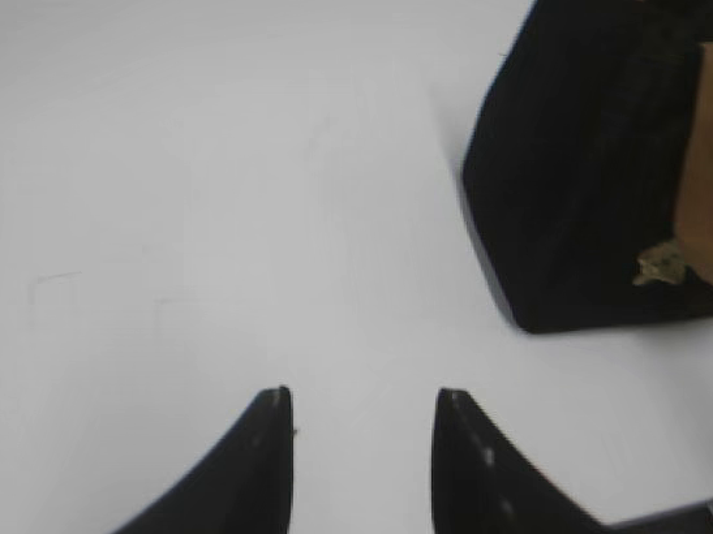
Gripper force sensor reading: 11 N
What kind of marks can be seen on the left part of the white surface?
Faint, thin grey lines
If I'm looking through this camera, how far away is the bag near (587,168)?
0.338m
Is the separation between the point at (518,476) and the camera under 0.05m? Return a boolean.
False
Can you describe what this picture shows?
Two dark gripper fingers reach over a mostly bare white surface, with a large black object and part of something orange-brown at the upper right.
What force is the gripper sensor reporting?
11 N
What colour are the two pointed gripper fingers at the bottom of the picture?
The gripper fingers are black.
Between the point at (584,421) and the bag near (587,168), how far is it?
0.154m
